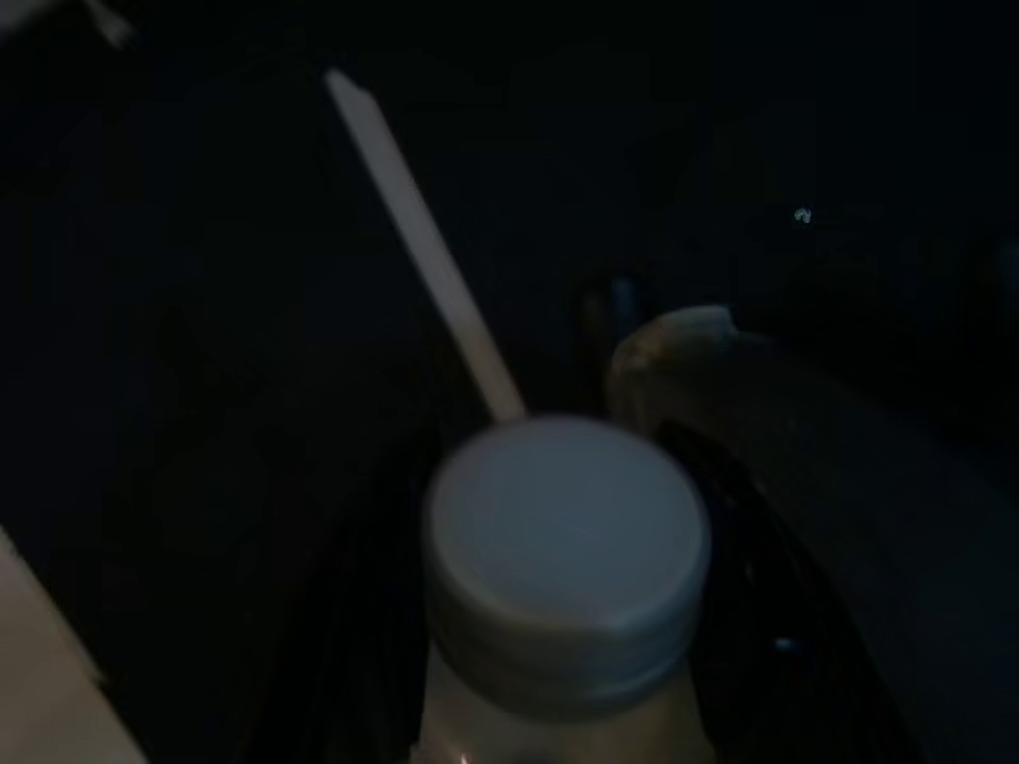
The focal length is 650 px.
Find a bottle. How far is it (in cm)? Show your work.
Position in the image: (567, 537)
Endpoints: (427, 590), (701, 590)
Span in the image = 701 - 427 = 274 px
Real span ≈ 3.0 cm
Depth = focal length × real span / span in the image = 650 × 3.0 / 274 = 7.1 cm
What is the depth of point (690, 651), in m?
0.071
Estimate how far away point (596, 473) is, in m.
0.078
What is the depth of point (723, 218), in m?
0.571
